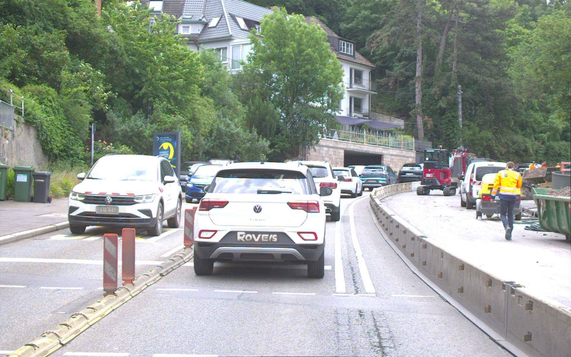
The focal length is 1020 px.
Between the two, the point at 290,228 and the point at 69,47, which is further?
the point at 69,47

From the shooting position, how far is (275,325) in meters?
9.82

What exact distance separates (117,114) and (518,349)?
129 feet

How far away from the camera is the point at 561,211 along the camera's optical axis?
2173 centimetres

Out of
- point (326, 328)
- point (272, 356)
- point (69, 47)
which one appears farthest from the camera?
point (69, 47)

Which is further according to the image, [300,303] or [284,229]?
[284,229]

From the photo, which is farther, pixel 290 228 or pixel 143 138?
pixel 143 138

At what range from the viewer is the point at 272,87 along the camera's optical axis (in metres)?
76.5

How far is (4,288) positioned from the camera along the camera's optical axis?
12.3m

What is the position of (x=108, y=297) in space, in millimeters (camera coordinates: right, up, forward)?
(-1982, -1385, 11543)

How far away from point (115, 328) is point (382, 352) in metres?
2.54

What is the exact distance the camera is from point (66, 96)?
41262 mm

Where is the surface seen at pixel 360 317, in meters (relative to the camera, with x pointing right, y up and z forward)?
(0.79, -1.45, 10.43)

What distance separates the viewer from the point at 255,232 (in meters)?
12.7

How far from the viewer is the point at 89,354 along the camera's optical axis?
8109 millimetres

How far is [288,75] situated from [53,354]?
217ft

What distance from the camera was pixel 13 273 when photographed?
13.8 m

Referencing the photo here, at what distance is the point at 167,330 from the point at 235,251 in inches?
135

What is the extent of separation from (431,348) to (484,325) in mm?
1436

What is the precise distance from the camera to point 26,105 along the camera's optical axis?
122ft

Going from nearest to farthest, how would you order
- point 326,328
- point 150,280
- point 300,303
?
point 326,328 → point 300,303 → point 150,280

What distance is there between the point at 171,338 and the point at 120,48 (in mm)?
39431

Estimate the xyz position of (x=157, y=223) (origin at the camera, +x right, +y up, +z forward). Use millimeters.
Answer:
(-2550, -982, 20620)
